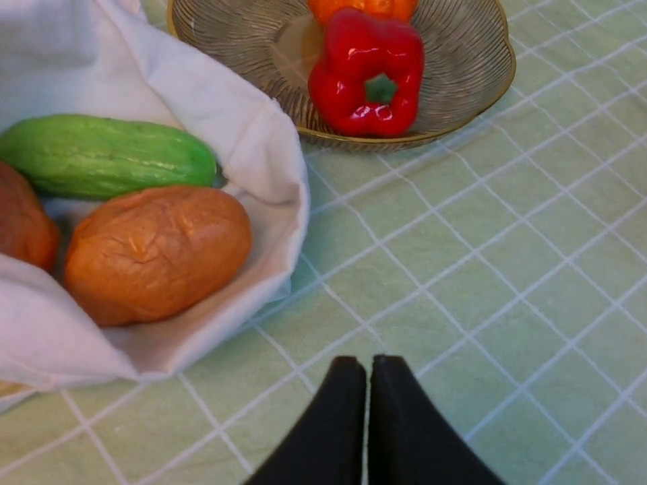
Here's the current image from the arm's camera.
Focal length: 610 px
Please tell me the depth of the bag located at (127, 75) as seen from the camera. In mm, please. roughly 351 millimetres
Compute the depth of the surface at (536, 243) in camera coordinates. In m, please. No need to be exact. roughly 0.40 metres
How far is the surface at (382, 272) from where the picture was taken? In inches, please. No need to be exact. roughly 15 inches
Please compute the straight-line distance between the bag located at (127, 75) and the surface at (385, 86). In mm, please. roughly 155 millimetres
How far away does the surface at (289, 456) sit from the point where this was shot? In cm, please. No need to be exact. roughly 8 centimetres
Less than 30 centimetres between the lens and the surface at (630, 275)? nope
